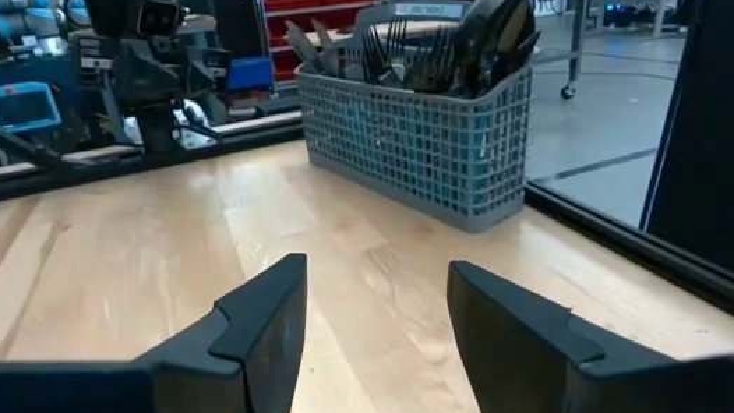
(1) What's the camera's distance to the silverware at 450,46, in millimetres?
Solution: 403 millimetres.
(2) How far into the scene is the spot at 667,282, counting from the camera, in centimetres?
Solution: 36.1 centimetres.
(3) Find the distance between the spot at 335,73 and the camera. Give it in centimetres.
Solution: 59.0 centimetres.
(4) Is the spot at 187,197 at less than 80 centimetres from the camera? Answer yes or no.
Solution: Yes.
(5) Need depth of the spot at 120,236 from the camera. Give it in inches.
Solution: 19.2 inches.
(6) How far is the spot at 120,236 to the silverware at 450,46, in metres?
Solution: 0.399 metres.
